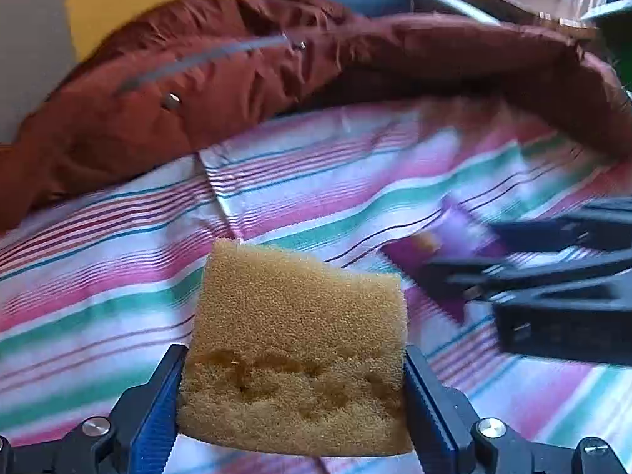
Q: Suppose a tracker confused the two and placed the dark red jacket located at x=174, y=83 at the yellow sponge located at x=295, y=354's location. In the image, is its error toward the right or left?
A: right
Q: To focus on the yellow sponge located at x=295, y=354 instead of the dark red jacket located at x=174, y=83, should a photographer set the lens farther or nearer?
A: nearer
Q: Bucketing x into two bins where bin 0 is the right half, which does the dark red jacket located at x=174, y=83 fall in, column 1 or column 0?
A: column 1
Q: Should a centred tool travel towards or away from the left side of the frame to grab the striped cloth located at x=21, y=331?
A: towards
